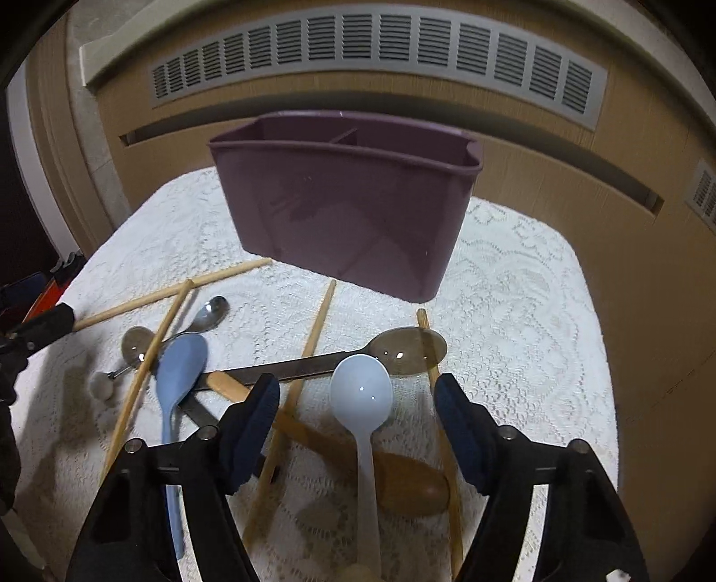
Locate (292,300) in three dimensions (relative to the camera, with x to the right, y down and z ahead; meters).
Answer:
(-0.046, -0.002, 0.194)

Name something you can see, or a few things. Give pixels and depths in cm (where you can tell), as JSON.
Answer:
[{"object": "white plastic spoon", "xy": [364, 403], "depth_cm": 14.6}, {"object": "purple divided utensil holder", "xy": [345, 202], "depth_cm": 15.3}, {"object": "small metal spoon", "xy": [208, 314], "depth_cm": 18.3}, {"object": "blue spoon", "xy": [177, 372], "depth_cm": 14.1}, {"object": "dark-handled clear spoon", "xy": [403, 349]}, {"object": "wooden spoon", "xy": [403, 484], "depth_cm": 11.4}]

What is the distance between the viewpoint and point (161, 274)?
0.213m

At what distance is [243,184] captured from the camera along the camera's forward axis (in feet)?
0.565

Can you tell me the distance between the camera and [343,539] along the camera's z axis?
3.87 inches

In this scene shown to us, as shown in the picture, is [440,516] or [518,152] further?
[518,152]

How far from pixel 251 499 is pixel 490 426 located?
121 millimetres

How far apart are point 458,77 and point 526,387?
27.4cm

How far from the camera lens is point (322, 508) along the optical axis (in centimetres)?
11.0

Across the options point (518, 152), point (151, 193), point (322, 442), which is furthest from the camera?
point (151, 193)

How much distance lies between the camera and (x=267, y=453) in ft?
0.416

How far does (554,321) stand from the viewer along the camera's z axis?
0.183 m

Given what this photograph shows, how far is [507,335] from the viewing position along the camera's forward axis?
0.176 m

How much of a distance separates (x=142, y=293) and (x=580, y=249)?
49.9 cm

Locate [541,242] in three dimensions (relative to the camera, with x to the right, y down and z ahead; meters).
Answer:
(0.199, -0.066, 0.243)

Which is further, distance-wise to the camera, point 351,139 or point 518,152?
point 518,152

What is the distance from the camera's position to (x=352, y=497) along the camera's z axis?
0.114 meters
